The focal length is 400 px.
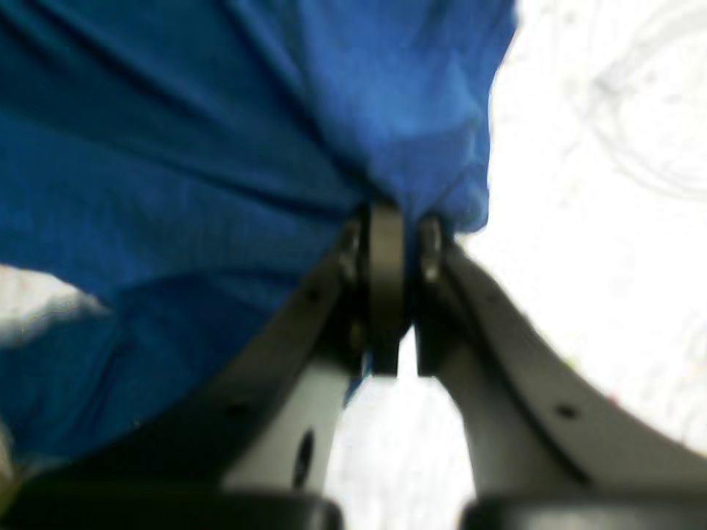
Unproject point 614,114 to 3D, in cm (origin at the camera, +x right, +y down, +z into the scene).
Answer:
(16.9, -9.8, 24.2)

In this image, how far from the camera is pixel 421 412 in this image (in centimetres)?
28.7

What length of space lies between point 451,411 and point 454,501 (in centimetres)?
7.0

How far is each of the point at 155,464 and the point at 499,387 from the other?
4.8 cm

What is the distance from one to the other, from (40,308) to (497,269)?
33.1 cm

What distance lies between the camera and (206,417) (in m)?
0.057

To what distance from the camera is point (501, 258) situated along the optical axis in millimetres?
266

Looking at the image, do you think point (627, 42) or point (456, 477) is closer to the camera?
point (627, 42)

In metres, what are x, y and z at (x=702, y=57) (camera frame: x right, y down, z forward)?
(0.220, -0.132, 0.229)

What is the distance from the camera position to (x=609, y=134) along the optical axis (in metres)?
0.245

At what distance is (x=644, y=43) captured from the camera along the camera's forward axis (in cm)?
23.4

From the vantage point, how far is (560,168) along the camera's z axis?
0.829 feet

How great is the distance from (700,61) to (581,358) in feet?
0.678

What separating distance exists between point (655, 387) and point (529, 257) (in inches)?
5.13

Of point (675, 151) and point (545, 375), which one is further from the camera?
point (675, 151)

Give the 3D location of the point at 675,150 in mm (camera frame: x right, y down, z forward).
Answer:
(210, -75, 239)

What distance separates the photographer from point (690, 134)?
23.6 centimetres

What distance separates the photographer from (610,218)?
0.251 meters

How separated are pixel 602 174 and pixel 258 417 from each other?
0.274 m

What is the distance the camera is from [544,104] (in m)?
0.249

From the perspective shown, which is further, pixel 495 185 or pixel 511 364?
pixel 495 185
